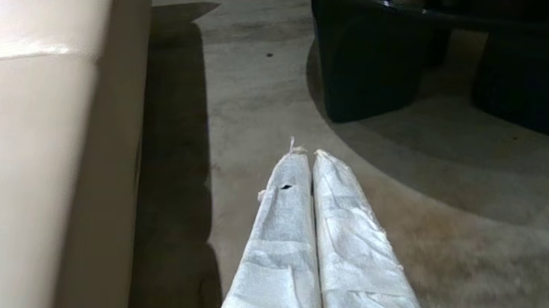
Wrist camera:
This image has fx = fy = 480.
- depth from camera for the point at <405, 53>
Use millimetres. Answer in a sentence.
- The camera is 1075mm from the point at <405, 53>.
- camera to the point at <486, 166> distance pls
Use millimetres. Answer in a sentence.
- I'd estimate 1044mm.
- Taking the point at <1, 115> as the closer one, how much farther is the point at <446, 96>? Use millimetres. Tell me briefly.
- 717mm.
- Which one's further back, the point at <449, 105> or the point at <27, 113>? Answer in a sentence.
- The point at <449, 105> is further away.
- Distance of the point at <275, 93> from the lens? Use millimetres. Tell me briefly.
- Estimated at 1270mm.
